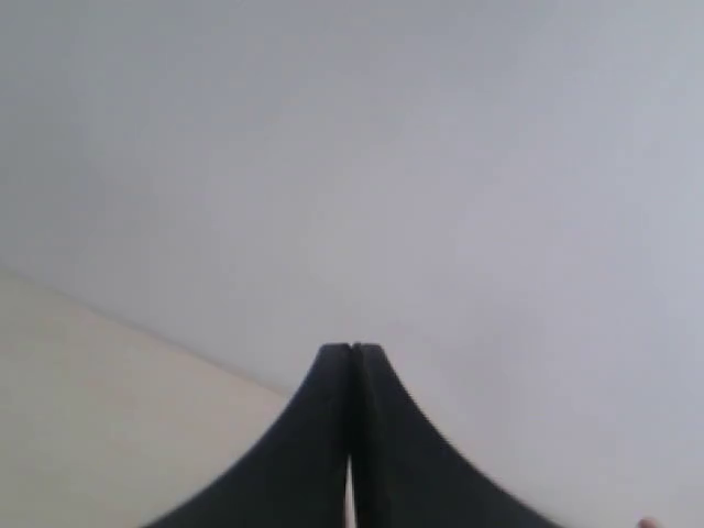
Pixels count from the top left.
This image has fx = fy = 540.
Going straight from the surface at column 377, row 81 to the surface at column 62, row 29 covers 33 centimeters.
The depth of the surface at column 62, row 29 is 57 centimeters.
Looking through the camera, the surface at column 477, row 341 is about 65 centimeters away.
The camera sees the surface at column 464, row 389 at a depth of 66 centimeters.
